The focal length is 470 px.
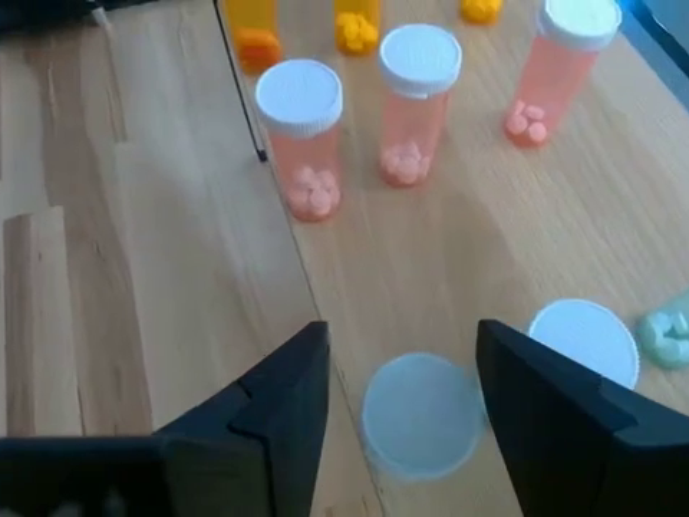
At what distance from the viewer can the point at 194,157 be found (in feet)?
1.28

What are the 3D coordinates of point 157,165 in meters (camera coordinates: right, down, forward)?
(-0.152, -0.075, 0.386)

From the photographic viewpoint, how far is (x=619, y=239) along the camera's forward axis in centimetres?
18.4

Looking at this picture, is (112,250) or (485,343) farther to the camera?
(112,250)

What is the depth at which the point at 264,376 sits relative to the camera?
0.08 metres

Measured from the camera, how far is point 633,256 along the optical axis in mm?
181

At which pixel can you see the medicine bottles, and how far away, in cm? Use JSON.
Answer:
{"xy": [416, 99], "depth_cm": 15.0}

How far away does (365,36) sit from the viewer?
0.23 metres

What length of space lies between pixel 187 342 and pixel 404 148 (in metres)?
0.22

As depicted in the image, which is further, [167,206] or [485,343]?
[167,206]

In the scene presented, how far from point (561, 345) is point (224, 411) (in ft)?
0.26

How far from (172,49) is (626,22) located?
187.2 centimetres

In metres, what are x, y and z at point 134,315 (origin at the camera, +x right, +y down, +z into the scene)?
(-0.146, 0.040, 0.331)

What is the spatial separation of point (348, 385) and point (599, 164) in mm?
146

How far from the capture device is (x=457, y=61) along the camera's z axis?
0.480 ft

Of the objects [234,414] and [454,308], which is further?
[454,308]

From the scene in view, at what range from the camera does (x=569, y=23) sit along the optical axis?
154 millimetres

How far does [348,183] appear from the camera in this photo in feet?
0.66
